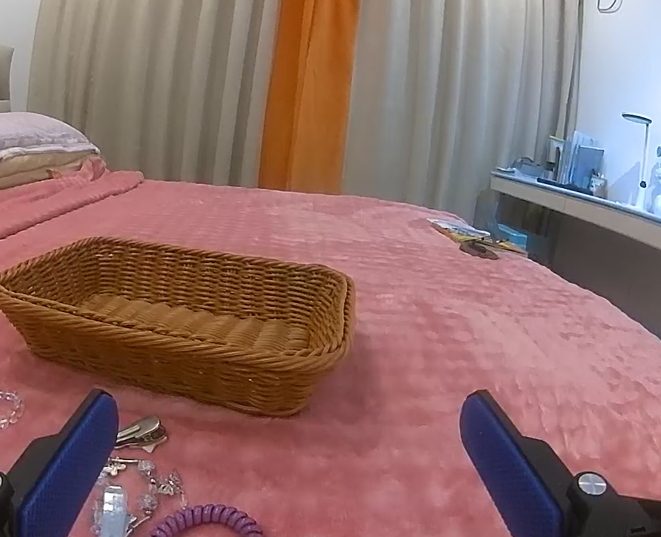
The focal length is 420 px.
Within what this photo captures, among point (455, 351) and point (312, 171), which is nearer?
point (455, 351)

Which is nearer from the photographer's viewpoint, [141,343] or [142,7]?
[141,343]

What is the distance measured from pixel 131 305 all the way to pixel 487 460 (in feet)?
1.256

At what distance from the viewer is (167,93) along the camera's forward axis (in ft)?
6.172

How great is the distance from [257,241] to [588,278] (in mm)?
1876

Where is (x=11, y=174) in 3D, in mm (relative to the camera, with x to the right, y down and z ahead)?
(-821, -257, 830)

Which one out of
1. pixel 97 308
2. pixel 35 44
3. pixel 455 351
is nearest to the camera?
pixel 97 308

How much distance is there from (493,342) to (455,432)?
0.618 ft

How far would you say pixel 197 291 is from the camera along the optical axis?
407 millimetres

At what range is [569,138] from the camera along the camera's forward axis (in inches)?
78.16

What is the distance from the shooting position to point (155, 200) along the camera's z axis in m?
1.050

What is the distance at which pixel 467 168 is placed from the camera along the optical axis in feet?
7.161

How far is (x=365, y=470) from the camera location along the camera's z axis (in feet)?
0.760

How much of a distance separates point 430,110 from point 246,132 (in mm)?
977

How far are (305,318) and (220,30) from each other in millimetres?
1992

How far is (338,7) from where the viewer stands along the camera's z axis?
1892 millimetres

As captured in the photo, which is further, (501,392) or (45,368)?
(501,392)

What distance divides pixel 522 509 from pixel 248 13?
2.247 meters

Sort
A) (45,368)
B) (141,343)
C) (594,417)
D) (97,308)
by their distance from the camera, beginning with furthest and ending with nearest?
(97,308)
(594,417)
(45,368)
(141,343)

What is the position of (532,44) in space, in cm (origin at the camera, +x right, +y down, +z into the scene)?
(122.6, -132.4, 200.9)

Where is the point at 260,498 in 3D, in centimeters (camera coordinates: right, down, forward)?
(-3.5, 12.4, 19.8)

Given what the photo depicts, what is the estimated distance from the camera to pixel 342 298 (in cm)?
33.3

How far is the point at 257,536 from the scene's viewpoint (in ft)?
0.547
